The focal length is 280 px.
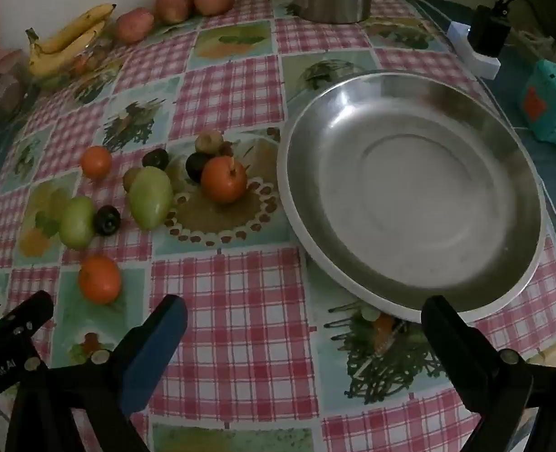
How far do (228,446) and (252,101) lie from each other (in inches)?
12.44

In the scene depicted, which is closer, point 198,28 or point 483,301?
point 483,301

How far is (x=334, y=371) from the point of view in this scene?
0.167 meters

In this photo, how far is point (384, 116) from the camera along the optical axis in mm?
248

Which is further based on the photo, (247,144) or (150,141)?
(150,141)

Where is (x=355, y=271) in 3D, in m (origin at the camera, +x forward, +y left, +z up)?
(0.180, -0.052, -0.031)

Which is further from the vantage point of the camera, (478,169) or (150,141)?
(150,141)

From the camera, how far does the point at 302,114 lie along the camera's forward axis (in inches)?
8.58

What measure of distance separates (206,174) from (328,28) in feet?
0.985

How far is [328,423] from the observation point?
14.9 cm

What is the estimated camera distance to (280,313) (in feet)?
0.622

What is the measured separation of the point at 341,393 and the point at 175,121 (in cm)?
30.2

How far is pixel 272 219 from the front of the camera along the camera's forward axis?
22.2cm

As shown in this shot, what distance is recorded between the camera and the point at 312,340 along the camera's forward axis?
17.8cm

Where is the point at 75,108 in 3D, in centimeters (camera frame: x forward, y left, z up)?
(33.6, 33.7, 18.4)

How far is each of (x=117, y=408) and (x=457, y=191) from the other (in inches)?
10.55

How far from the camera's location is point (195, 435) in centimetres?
15.4

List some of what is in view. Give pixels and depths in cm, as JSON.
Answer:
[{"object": "bare steel plate", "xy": [413, 196], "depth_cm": 21.4}, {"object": "tabletop", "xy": [236, 315], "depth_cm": 19.3}]
